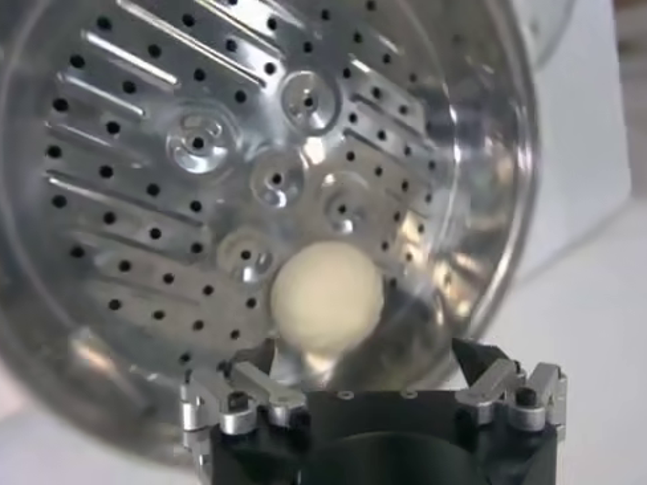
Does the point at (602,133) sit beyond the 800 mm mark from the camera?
no
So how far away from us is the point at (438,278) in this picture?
It's roughly 323 mm from the lens.
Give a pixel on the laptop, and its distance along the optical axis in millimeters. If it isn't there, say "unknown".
unknown
